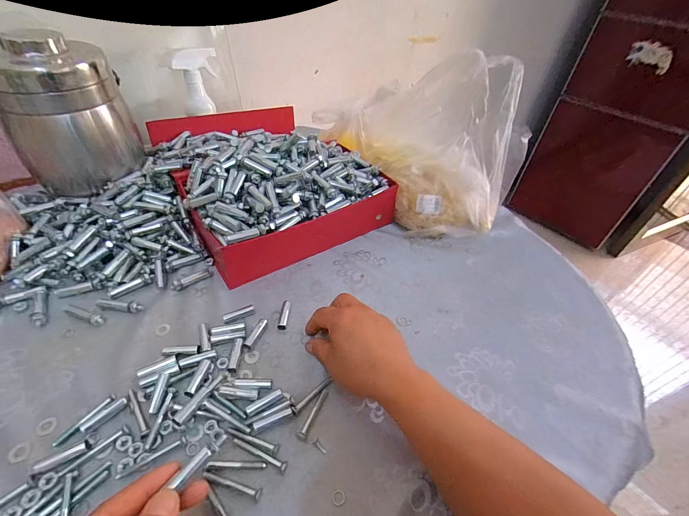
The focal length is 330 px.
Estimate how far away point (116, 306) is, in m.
0.402
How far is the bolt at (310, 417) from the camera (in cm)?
33.7
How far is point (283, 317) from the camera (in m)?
0.413
